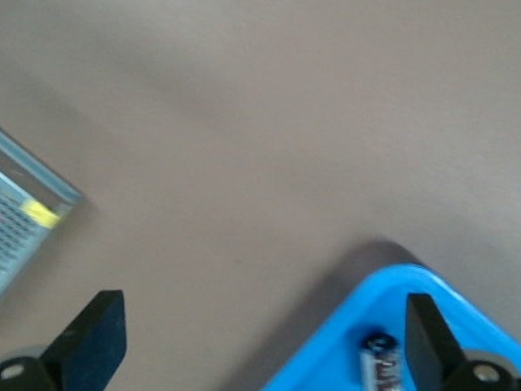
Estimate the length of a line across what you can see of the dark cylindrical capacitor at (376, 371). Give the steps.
Actual span: about 2.8 cm
Endpoints: (361, 371), (401, 371)
Apparent span = 401 - 361 = 40 px
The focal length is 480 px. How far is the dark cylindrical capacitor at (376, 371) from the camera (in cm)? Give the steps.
Distance = focal length * actual span / apparent span = 480 * 2.8 / 40 = 33.6 cm
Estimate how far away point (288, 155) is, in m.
0.348
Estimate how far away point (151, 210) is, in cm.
35.1
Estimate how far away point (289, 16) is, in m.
0.334
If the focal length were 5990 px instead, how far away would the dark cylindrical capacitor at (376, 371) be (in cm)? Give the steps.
Distance = focal length * actual span / apparent span = 5990 * 2.8 / 40 = 419.3 cm
